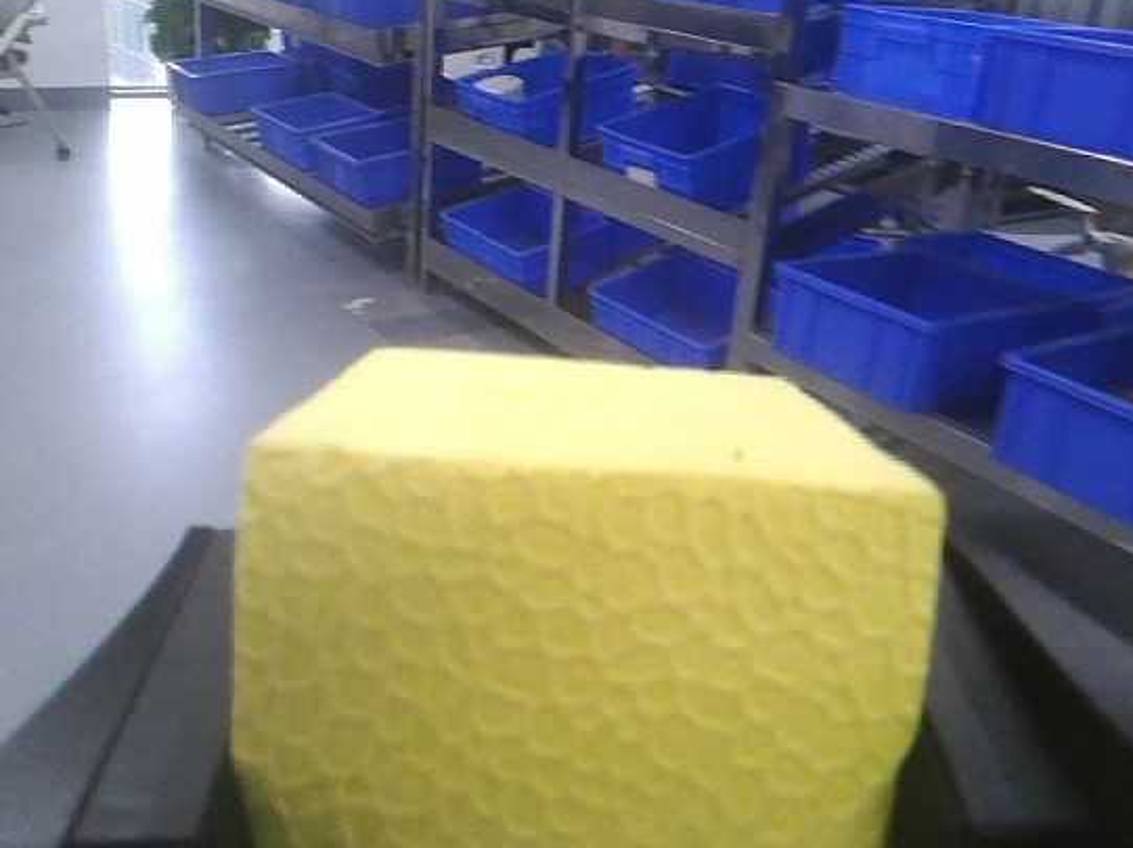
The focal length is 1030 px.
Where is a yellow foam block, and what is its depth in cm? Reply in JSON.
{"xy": [581, 610], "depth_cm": 7.9}
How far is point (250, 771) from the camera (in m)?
0.079
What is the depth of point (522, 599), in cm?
7.8
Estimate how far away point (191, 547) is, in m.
0.111
